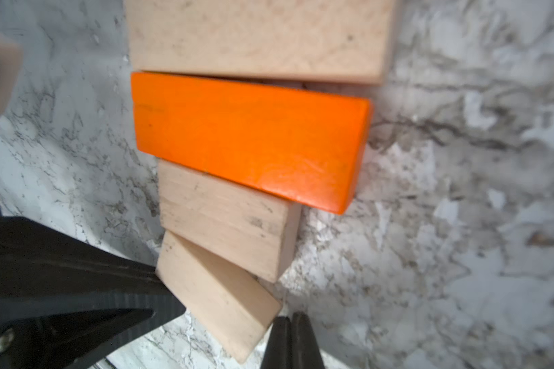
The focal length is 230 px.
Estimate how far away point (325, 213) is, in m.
0.08
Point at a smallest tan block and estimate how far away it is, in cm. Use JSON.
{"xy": [218, 305], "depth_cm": 9.3}
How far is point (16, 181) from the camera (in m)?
0.21
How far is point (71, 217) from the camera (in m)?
0.17
